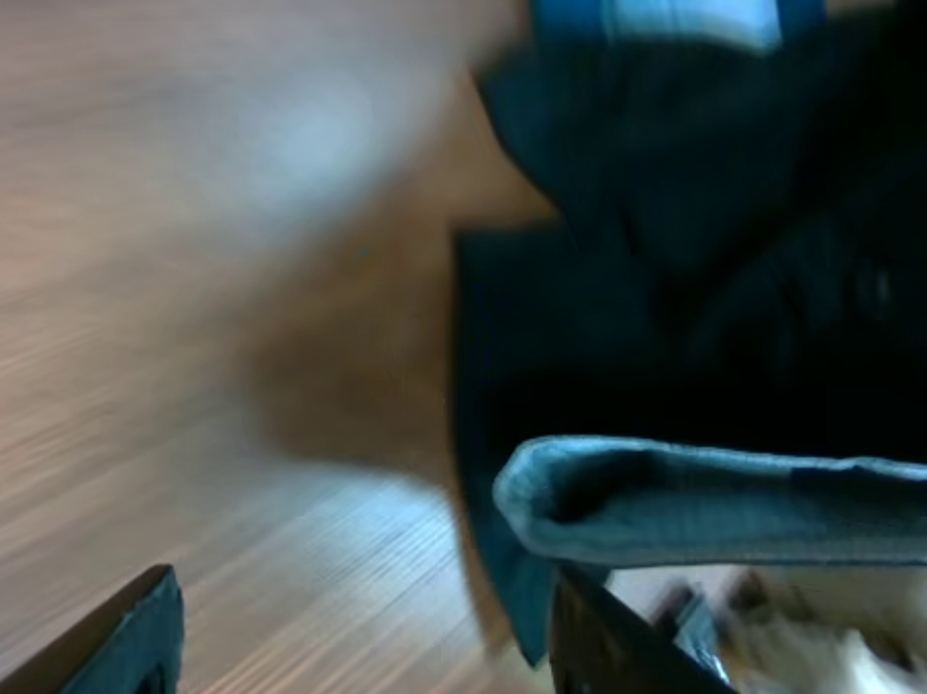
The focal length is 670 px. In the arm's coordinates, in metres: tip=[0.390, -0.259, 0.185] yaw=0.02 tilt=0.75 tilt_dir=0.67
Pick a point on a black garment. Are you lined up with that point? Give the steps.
Black garment: pixel (762, 303)
Going straight down, the gripper lands at: (66, 436)
Offset right in the image ≈ 0.352 m
Offset up in the image ≈ 0.062 m
Image right, in the arm's axes = (cos(yaw), sin(yaw)) = (cos(0.02), sin(0.02)) = (1.000, 0.020)
Image up, in the arm's axes = (-sin(yaw), cos(yaw)) = (-0.020, 1.000)
Move = offset right · image right + offset up · image up = 0.352 · (1.000, 0.020) + 0.062 · (-0.020, 1.000) = (0.351, 0.069) m
New position = tip + move = (0.390, -0.259) + (0.351, 0.069) = (0.741, -0.190) m
Length of the move = √(0.351² + 0.069²) = 0.358 m
Lined up (within 0.02 m)? 0.358 ≥ 0.02, so no
